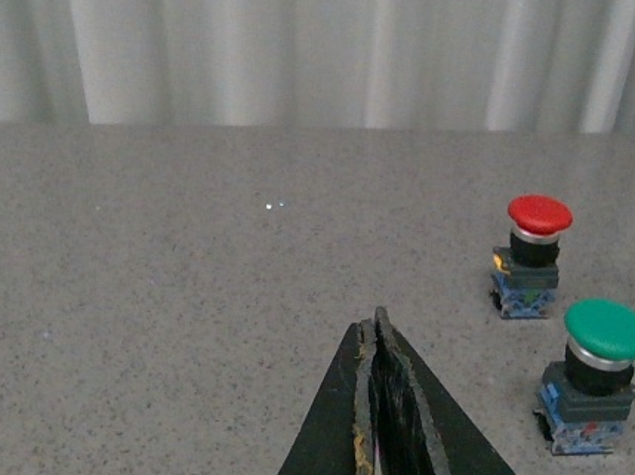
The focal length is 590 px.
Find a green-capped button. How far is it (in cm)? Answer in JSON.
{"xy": [606, 327], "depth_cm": 27.5}
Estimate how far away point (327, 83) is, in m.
0.666
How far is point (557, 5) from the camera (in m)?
0.625
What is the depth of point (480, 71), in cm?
65.4
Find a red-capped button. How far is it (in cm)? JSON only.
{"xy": [536, 215], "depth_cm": 36.0}
